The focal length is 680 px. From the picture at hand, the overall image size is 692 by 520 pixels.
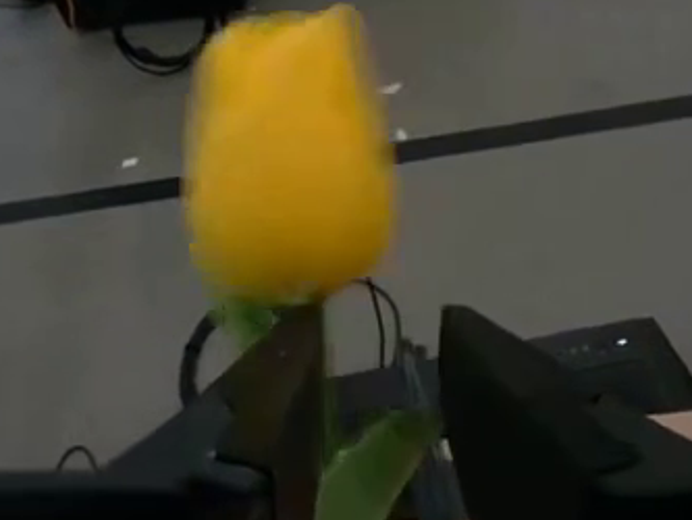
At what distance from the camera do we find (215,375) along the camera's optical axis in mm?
1370

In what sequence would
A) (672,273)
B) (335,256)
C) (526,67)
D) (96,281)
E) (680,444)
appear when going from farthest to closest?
(526,67) > (96,281) > (672,273) > (335,256) > (680,444)

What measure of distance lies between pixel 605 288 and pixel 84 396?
1076mm

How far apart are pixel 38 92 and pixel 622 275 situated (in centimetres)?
169.0

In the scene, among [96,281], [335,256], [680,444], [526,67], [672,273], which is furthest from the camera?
[526,67]

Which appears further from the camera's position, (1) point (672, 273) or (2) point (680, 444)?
(1) point (672, 273)

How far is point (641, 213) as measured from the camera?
1438 millimetres

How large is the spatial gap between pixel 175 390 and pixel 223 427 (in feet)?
4.446

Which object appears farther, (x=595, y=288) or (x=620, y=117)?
(x=620, y=117)

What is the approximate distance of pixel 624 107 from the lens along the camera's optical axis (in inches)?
63.50

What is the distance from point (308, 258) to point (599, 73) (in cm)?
176.7

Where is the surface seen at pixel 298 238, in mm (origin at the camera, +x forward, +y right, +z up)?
(107, -8, 4)

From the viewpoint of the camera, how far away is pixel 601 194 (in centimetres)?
148.0

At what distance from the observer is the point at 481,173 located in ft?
5.108

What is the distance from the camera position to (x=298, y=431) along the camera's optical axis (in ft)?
0.245

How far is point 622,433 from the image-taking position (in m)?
0.069

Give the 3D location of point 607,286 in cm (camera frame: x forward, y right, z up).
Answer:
(135.4, 52.0, -5.0)

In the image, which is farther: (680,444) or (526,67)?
(526,67)

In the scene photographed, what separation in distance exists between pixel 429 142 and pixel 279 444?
1.608 m

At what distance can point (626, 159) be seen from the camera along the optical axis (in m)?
1.526

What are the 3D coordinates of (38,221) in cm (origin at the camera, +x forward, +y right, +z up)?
(168.0, -78.2, 9.8)

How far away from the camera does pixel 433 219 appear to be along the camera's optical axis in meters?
1.506

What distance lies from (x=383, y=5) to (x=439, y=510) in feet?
6.056
